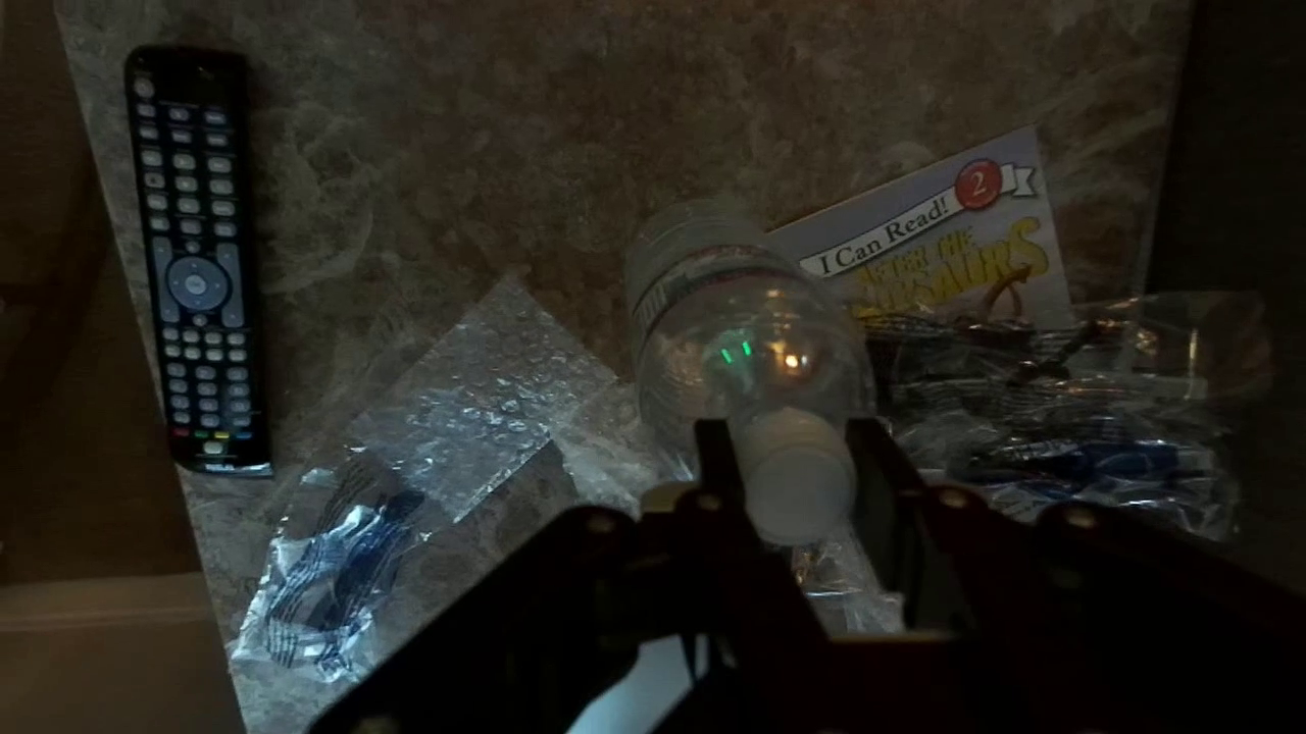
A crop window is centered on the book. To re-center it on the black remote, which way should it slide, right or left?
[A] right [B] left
[B] left
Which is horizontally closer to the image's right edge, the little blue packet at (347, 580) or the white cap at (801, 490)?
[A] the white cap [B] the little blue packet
[A] the white cap
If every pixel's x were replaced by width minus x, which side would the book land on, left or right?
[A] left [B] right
[A] left
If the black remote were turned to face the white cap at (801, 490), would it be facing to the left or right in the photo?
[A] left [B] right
[B] right
